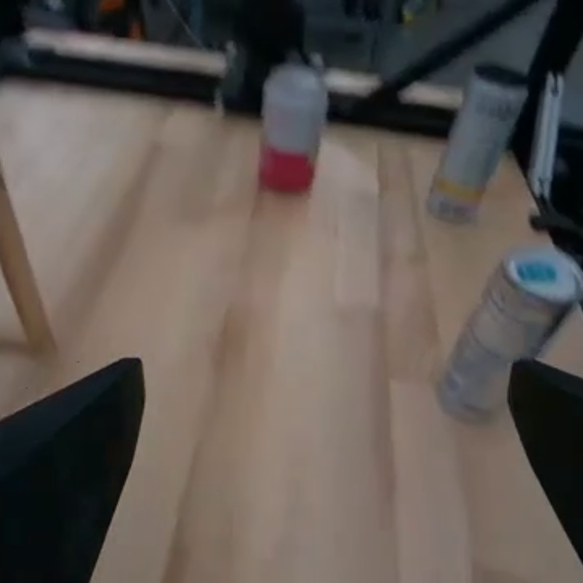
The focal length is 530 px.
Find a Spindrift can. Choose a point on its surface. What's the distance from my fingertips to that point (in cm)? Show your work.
Where the fingertips would meet: pixel (338, 387), depth ≈ 11.0 cm
Spindrift can: pixel (497, 88), depth ≈ 49.4 cm
Ahead = object depth - fingertip depth = 49.4 - 11.0 = 38.4 cm
Right of the fingertips ≈ 18.7 cm
Down from the fingertips ≈ -21.6 cm
Distance = √(ahead² + right² + down²) = √(38.4² + 18.7² + (-21.6)²) = 47.9 cm
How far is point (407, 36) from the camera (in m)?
3.766
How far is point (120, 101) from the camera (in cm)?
71.6
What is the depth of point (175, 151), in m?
0.639
